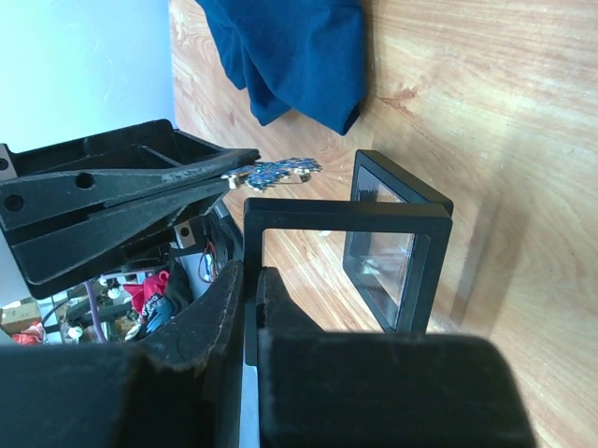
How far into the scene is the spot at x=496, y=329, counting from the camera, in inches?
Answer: approx. 6.2 inches
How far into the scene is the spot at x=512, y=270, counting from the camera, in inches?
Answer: approx. 5.8 inches
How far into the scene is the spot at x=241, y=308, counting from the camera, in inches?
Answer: approx. 4.1 inches
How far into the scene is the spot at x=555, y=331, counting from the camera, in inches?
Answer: approx. 5.3 inches
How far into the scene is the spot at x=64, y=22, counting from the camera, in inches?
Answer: approx. 24.0 inches
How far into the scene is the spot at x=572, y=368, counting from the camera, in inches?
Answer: approx. 5.2 inches
